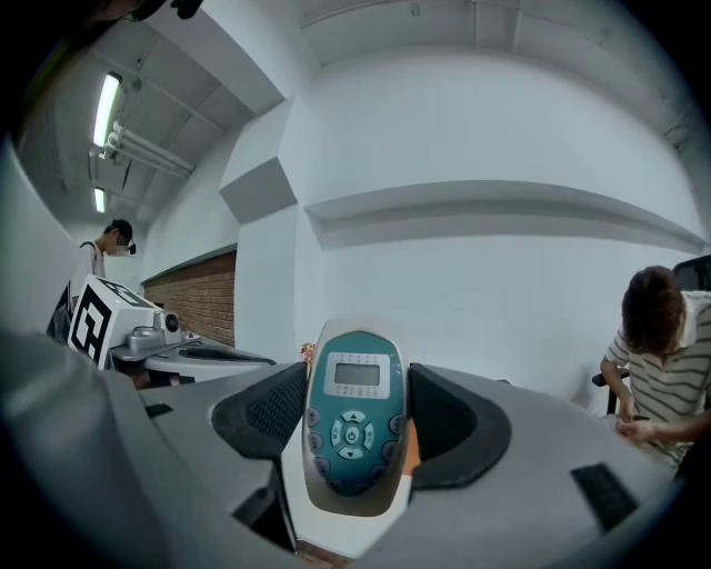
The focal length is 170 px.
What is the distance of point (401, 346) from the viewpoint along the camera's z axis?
0.095m

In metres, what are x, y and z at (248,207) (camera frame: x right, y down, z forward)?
(-0.527, -0.373, 0.689)

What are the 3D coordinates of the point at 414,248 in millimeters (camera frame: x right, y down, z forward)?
(238, -147, 662)

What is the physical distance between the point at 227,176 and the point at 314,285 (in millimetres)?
722

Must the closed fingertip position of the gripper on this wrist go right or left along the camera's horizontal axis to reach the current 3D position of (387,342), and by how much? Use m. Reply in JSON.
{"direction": "right", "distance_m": 0.025}

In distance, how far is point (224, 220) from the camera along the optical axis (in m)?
0.931

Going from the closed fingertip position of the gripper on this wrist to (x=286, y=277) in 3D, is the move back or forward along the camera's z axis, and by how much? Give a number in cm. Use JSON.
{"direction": "forward", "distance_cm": 51.6}

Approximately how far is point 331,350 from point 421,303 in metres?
0.606

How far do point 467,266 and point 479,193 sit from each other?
0.972ft

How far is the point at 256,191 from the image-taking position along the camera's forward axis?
62.5 cm

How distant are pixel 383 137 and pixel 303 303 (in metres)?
0.778

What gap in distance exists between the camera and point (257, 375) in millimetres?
64

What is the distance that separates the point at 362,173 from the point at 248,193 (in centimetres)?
52.5

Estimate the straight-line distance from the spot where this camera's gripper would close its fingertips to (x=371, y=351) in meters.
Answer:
0.026

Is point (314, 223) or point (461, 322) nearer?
point (461, 322)

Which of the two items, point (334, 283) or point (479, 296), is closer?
point (479, 296)

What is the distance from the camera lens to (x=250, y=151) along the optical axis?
0.586 metres

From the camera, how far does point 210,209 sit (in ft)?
3.417

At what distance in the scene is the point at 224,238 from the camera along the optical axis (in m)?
0.906

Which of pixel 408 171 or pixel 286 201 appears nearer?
pixel 408 171

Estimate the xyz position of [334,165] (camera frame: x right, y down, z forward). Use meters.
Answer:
(-0.095, -0.512, 0.629)

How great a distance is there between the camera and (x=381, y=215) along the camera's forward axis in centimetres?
71.9

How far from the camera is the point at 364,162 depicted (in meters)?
0.588

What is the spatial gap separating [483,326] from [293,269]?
2.510ft

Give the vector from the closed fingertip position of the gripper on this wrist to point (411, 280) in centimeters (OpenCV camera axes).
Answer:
(22.6, -6.7, 54.9)
